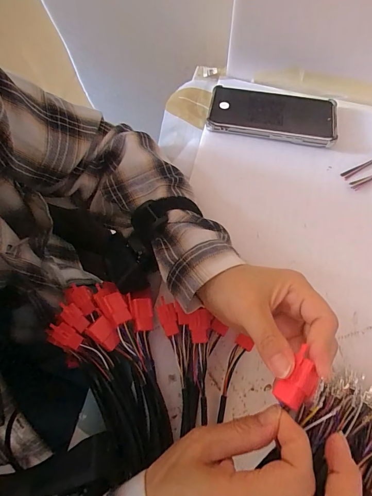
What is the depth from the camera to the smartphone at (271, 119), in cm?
40.6
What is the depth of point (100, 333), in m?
0.288
